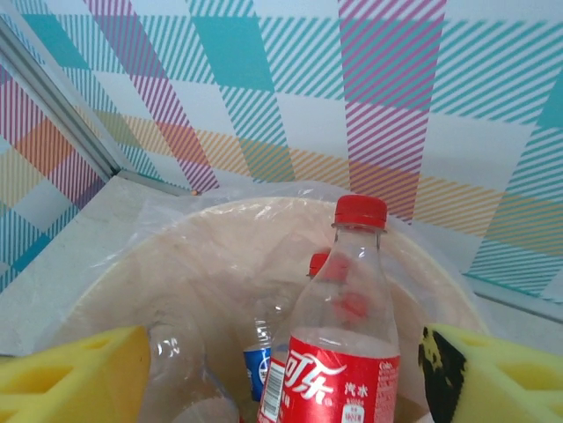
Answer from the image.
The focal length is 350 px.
Looking down the gripper's axis, how far ahead of the tips is the blue-labelled bottle at (258, 371)?
(A) 23.6 centimetres
(B) 13.1 centimetres
Answer:
(B)
You're looking through the wrist camera. How would you move to aim straight at the blue-labelled bottle at (258, 371)?
(A) 1.8 centimetres left, 17.3 centimetres up
(B) 1.8 centimetres left, 17.3 centimetres down
Answer:
(B)
